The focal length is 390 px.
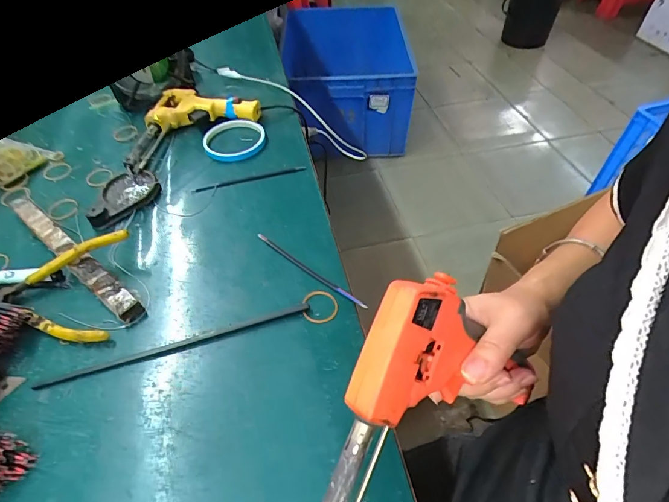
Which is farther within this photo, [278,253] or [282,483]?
[278,253]

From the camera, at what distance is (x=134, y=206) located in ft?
1.44

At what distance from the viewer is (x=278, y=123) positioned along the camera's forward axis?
0.55 m

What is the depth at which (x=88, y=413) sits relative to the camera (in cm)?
30.7

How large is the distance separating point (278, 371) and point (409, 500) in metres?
0.14

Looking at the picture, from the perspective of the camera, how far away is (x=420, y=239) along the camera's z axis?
4.677 feet

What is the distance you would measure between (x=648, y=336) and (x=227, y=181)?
419 millimetres

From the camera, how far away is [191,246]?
406mm

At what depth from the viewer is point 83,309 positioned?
365mm

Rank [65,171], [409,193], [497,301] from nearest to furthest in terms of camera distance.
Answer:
[497,301] → [65,171] → [409,193]

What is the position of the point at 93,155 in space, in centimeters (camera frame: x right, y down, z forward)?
(-30.8, -12.2, 49.2)

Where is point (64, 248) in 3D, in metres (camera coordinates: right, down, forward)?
(-0.274, -0.002, 0.392)

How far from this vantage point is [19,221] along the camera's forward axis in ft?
1.40

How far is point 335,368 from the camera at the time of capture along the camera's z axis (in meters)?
0.33

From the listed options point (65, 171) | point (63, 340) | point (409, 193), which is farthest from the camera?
point (409, 193)

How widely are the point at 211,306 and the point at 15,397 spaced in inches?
6.53

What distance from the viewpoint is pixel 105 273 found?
37.2cm

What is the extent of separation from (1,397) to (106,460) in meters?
0.11

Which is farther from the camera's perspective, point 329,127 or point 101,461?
point 329,127

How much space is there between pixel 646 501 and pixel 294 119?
0.53 meters

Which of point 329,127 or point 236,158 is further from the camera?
point 329,127

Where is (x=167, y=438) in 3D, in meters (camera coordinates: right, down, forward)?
(-0.127, 0.143, 0.297)

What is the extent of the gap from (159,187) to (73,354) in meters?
0.20
